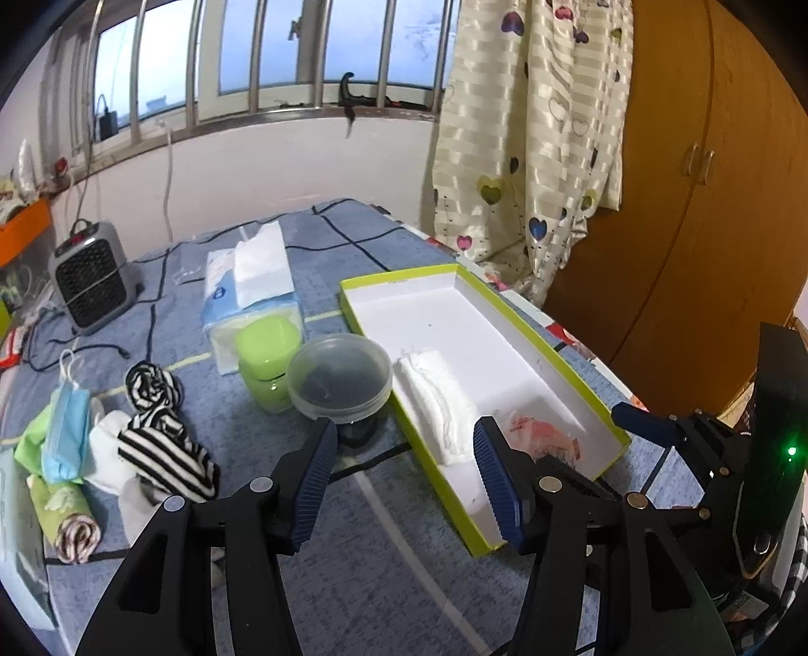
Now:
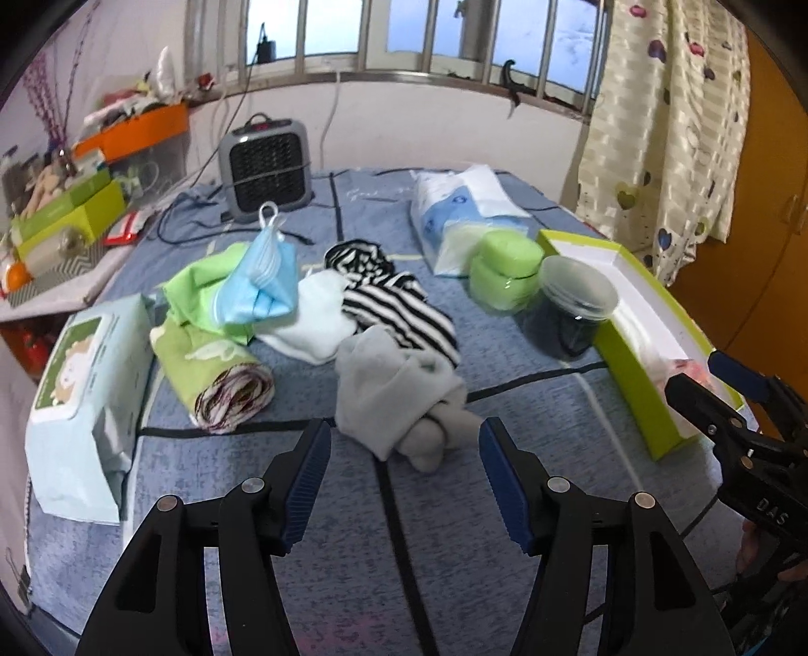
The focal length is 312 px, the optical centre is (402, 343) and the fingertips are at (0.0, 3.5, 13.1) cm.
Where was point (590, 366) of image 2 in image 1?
[382, 456]
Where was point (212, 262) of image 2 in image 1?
[36, 425]
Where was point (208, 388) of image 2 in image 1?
[57, 537]
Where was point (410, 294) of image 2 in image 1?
[163, 433]
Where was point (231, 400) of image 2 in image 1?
[74, 542]
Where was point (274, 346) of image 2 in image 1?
[97, 485]
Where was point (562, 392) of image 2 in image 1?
[334, 503]
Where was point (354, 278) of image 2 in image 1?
[142, 406]
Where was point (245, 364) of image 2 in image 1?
[70, 516]
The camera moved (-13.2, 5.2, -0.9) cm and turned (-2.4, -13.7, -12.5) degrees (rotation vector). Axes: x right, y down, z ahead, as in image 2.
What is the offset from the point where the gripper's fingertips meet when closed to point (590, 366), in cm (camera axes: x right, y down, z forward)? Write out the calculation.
In image 1: (382, 456)
Lens distortion: too large to triangulate
Depth ≈ 22.0 cm
Right of the camera ≈ 15.2 cm
Down from the camera ≈ 1.9 cm
Offset = (right, down, depth) - fingertips = (15.2, 1.9, 22.0) - (0.0, 3.5, 13.1) = (15.2, -1.6, 8.9) cm
Between the fingers? no
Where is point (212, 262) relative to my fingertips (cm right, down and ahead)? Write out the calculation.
In image 1: (36, 425)
Lens distortion: too large to triangulate
Depth ≈ 17.6 cm
Right of the camera ≈ -12.7 cm
Down from the camera ≈ -5.4 cm
Offset = (right, down, depth) - fingertips = (-12.7, -5.4, 17.6) - (0.0, 3.5, 13.1) = (-12.7, -8.9, 4.5) cm
Between the fingers? no
